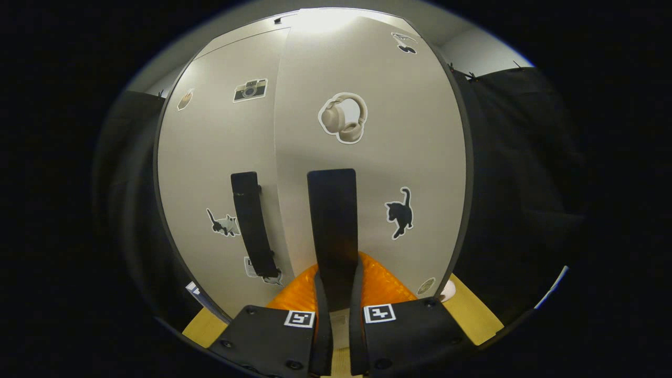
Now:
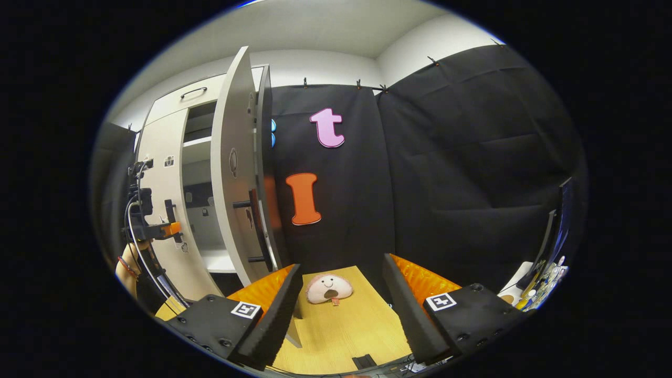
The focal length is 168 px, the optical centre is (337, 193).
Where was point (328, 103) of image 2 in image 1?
hidden
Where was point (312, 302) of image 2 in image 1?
hidden
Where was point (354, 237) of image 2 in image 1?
hidden
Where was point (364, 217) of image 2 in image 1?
hidden
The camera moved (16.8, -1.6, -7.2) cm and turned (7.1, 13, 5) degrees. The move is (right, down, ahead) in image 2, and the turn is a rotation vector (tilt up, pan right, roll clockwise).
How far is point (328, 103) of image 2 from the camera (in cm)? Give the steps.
Match in image 1: hidden, so can't triangulate
Estimated depth ≈ 54.6 cm
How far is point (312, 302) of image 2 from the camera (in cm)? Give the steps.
Match in image 1: hidden, so can't triangulate
Estimated depth ≈ 30.5 cm
